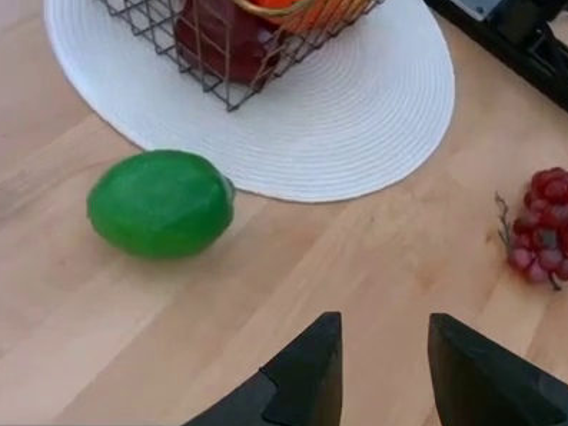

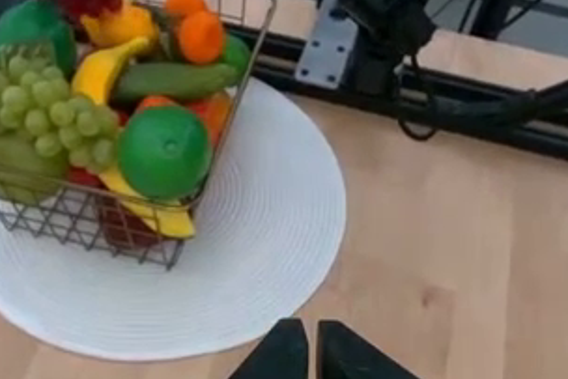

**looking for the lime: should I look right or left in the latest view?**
left

